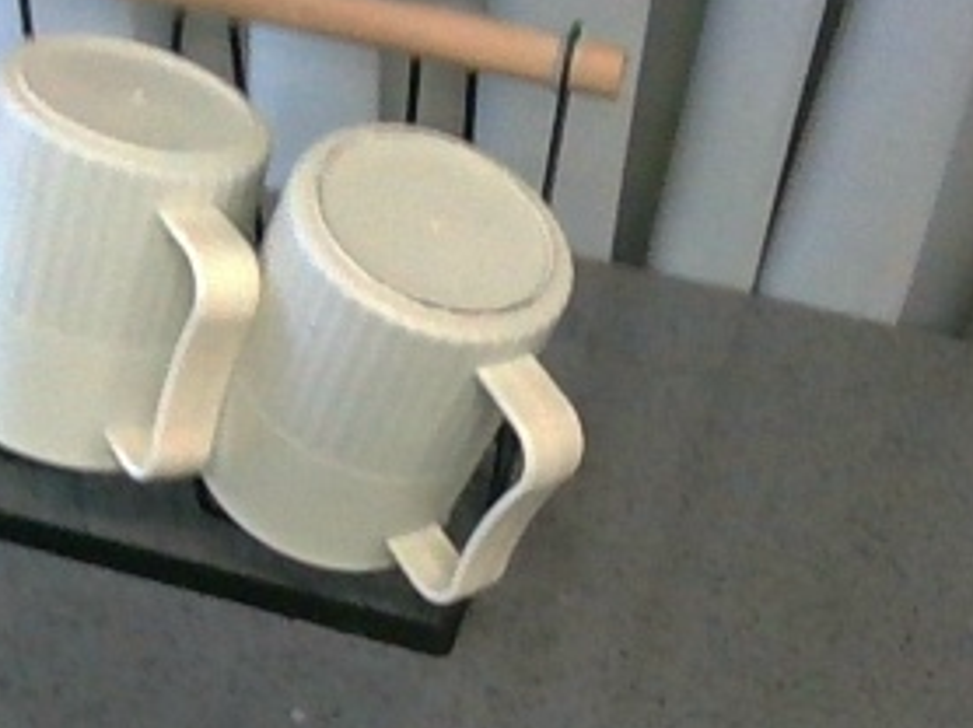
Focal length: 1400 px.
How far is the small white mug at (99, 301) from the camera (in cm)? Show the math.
Actual size ≈ 12.3 cm
Edges: (66, 467), (149, 52)
Apparent size = √((149 − 66)² + (467 − 52)²) = 423 px
Depth = focal length × actual size ÷ apparent size = 1400 × 12.3 ÷ 423 = 40.7 cm
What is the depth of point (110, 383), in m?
0.393
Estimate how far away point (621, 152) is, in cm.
59.9
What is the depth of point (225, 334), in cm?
36.5
